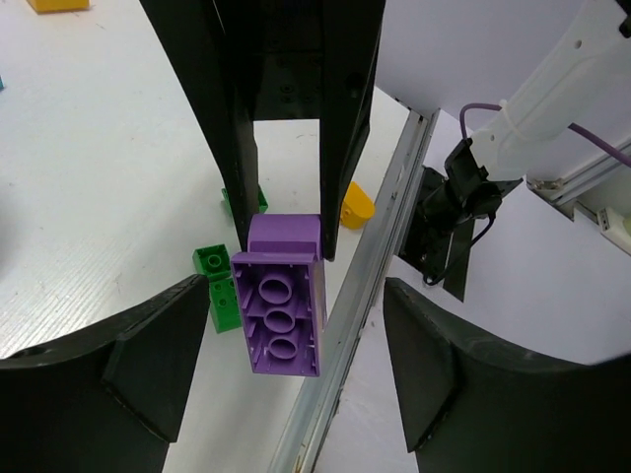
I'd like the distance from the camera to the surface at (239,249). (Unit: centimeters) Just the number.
43
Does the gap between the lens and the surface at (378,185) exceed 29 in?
No.
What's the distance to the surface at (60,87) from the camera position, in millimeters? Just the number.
433
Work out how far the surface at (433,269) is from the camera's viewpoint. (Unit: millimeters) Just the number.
539
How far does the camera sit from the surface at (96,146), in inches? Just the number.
16
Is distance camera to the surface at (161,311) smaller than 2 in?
No.
